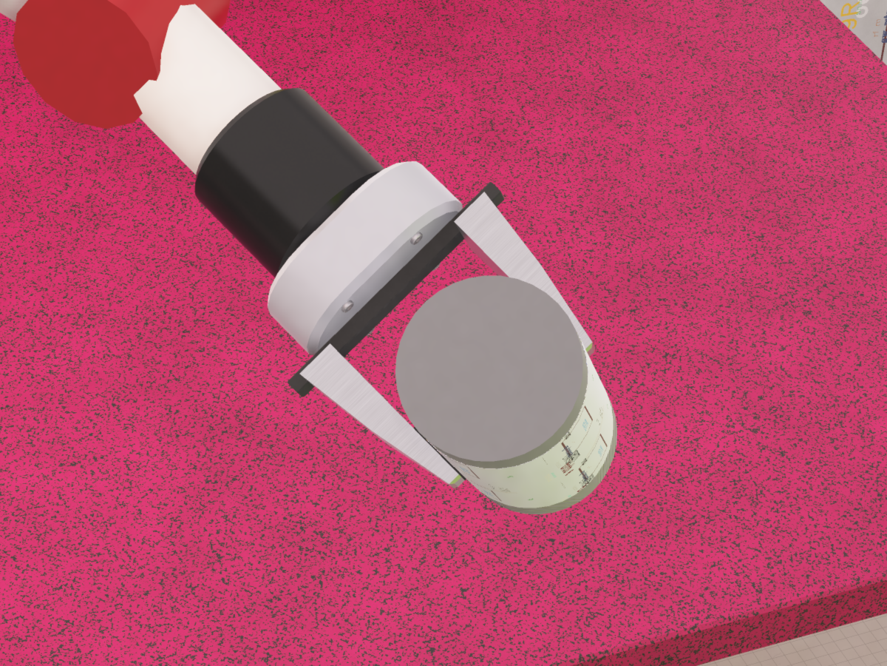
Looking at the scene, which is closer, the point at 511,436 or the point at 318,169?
the point at 511,436

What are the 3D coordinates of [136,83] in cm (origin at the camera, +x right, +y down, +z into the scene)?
(-11.2, -9.1, 82.7)

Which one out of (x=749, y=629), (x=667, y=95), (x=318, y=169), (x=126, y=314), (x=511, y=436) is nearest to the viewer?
(x=511, y=436)

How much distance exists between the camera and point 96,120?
33.22 inches

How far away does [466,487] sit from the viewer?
123.6 cm

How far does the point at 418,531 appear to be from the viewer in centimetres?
120.7

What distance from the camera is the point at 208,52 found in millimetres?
824

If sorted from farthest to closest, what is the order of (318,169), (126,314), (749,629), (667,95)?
(667,95) > (126,314) > (749,629) > (318,169)

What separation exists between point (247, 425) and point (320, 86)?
1.190 ft

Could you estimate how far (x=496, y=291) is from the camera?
2.338 ft

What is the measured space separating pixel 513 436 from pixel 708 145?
842 mm

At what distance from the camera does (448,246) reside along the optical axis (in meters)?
0.810

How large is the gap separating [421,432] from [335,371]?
0.092 meters

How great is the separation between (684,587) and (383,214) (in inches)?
17.67

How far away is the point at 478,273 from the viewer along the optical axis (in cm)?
139.2

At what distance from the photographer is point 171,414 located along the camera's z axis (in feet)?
4.189

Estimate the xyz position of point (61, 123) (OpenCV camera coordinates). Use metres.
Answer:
(-0.255, -0.139, 1.510)

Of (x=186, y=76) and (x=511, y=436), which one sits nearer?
(x=511, y=436)

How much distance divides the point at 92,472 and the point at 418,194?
49.1 cm

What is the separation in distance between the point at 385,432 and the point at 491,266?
7.6cm

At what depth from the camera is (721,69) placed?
1592mm

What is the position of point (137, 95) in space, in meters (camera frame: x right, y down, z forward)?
(-0.112, -0.087, 0.830)

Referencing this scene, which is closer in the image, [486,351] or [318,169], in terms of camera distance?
[486,351]
